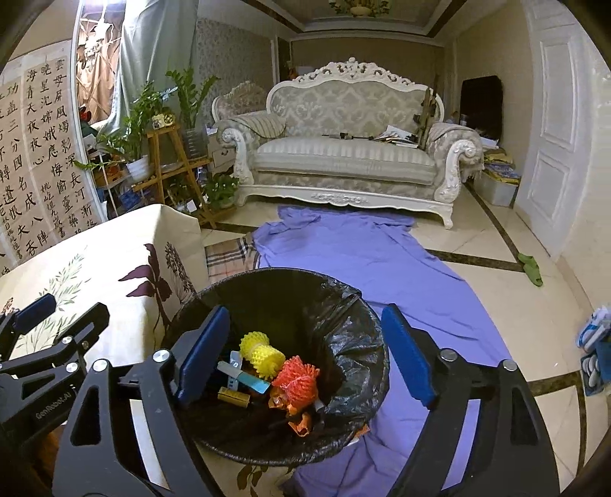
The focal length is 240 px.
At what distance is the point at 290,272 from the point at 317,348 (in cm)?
12.0

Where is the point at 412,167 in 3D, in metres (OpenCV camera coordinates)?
(0.663, -0.492, 1.302)

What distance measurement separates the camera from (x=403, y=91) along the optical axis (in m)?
1.631

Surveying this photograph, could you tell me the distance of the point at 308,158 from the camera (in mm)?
1477

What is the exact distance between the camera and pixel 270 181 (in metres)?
1.685

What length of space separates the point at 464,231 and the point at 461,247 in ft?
0.803

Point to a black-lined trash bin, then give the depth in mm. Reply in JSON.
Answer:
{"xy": [344, 344], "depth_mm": 274}

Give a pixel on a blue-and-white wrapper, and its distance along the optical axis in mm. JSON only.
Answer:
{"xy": [248, 377], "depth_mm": 315}

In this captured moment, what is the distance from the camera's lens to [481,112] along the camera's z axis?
7.059 ft

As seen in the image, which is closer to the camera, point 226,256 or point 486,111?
point 226,256

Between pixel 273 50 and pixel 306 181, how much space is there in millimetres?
4279

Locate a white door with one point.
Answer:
(553, 126)

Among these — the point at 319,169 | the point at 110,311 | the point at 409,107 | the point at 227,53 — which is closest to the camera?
the point at 110,311

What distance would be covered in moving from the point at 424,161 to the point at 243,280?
138.3 centimetres

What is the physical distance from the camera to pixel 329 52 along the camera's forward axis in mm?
3904

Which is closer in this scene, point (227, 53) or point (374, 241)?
point (374, 241)

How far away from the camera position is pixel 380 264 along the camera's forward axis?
118.5cm

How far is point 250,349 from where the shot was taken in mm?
332

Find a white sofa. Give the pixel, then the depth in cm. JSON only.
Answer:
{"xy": [344, 153], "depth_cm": 141.7}

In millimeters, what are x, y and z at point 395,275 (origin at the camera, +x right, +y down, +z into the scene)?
(446, 141, 1117)

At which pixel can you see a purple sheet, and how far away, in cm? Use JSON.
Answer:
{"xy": [363, 252], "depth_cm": 126.9}

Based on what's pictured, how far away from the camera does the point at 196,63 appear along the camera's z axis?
1.399 meters

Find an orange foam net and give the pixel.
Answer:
[296,380]
